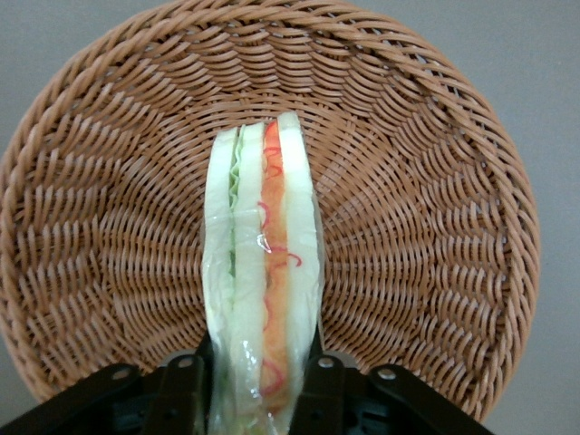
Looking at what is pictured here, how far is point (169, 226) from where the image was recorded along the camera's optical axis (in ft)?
0.737

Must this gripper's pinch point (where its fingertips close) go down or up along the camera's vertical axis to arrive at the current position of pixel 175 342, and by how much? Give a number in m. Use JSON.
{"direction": "down", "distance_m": 0.029}

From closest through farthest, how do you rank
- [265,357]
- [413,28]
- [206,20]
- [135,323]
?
1. [265,357]
2. [206,20]
3. [413,28]
4. [135,323]

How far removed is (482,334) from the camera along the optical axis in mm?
197

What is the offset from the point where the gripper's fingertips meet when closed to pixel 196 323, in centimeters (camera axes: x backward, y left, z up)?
(-7.1, 5.2, -1.6)

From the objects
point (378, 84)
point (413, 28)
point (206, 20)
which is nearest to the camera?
point (206, 20)

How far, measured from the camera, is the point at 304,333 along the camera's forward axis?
0.437 ft

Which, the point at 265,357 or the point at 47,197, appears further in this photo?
the point at 47,197

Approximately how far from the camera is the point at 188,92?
0.668 ft

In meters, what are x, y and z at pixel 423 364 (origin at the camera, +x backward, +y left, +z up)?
(-0.223, -0.083, -0.091)

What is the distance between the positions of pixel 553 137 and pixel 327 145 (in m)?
0.148

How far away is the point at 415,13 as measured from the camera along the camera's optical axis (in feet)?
0.704

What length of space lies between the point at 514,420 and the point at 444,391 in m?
0.103

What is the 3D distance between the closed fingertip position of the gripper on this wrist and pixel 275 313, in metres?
0.033

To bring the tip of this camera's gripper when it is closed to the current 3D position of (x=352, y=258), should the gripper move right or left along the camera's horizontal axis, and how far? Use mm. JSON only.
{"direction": "right", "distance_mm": 50}

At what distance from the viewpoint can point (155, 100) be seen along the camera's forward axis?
19.8 centimetres

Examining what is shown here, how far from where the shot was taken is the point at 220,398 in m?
0.128

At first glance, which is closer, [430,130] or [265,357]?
[265,357]

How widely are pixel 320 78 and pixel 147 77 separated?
0.305ft

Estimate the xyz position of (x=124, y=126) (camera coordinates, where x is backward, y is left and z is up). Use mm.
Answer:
(-202, 97, 55)

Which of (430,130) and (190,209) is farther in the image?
(190,209)

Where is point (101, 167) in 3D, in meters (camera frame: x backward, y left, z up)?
(-0.210, 0.115, 0.033)

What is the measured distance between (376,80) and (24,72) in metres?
0.219

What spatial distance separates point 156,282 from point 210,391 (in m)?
0.120

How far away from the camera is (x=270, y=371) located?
128mm

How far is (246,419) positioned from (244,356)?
0.069 feet

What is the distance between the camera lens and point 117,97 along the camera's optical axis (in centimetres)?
18.6
